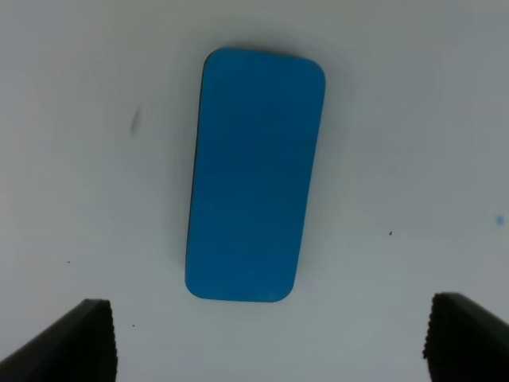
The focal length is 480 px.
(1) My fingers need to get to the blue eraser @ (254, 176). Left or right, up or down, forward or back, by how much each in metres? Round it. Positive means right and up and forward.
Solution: (0.00, 0.01, 0.08)
